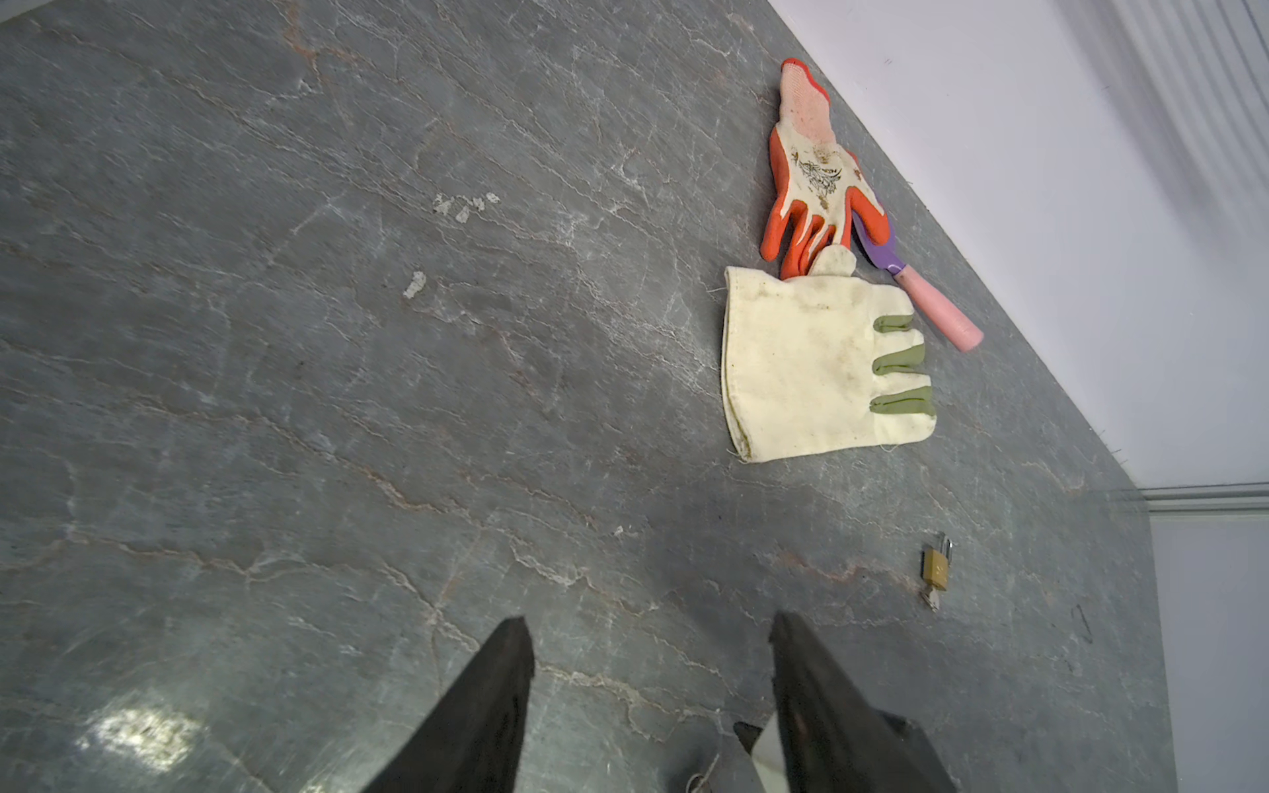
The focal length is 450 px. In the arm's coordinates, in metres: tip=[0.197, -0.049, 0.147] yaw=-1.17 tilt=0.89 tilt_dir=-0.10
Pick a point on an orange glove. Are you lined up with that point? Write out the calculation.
Orange glove: pixel (821, 188)
Where the gripper would land if it went straight down: (484, 583)
Gap right in the picture ≈ 0.255 m
Gap up in the picture ≈ 0.291 m
Picture right, in the arm's axes = (cos(yaw), sin(yaw)) = (cos(-1.17), sin(-1.17)) = (0.390, -0.921)
Picture up, in the arm's axes = (-sin(yaw), cos(yaw)) = (0.921, 0.390)
Move = gap right * picture right + gap up * picture up = 0.255 * (0.390, -0.921) + 0.291 * (0.921, 0.390) = (0.367, -0.121) m
New position = tip + move = (0.197, -0.049) + (0.367, -0.121) = (0.564, -0.170) m
Distance to move = sqrt(0.367^2 + (-0.121)^2) = 0.386 m
Lined up (within 0.02 m)? 0.386 >= 0.02, so no
